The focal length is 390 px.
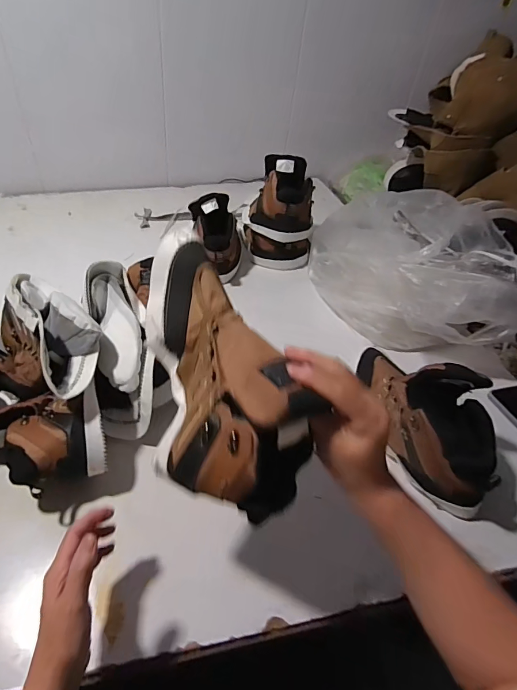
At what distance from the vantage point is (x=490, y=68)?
3.283 feet

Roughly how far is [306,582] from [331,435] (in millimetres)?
261

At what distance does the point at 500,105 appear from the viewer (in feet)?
3.380

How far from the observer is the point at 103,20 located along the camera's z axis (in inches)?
37.28

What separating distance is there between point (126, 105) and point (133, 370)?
95.7 centimetres

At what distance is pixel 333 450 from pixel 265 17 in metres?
1.234

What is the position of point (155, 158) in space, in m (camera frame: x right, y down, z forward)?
(-0.337, -0.601, 1.192)

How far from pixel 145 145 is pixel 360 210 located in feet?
2.296

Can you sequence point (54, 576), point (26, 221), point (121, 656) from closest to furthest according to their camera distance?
point (54, 576) → point (121, 656) → point (26, 221)

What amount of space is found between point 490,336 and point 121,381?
59.5cm

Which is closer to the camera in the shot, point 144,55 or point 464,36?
point 144,55

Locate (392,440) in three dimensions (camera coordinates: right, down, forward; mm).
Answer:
(192, 140, 615)

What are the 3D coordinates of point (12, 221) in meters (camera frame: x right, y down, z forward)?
(-0.699, -0.352, 1.005)

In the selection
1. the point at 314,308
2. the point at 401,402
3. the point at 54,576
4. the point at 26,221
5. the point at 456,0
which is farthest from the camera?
the point at 456,0

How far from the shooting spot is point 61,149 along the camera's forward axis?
1.105m

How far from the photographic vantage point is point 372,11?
1117 mm

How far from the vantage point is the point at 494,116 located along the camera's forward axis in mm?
1045

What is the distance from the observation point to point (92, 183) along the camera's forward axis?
1192 millimetres

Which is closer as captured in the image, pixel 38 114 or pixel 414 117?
pixel 38 114

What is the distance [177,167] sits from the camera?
1226 millimetres

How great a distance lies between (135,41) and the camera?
0.999 meters

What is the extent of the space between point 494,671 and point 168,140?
51.55 inches

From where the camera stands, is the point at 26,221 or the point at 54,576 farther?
the point at 26,221
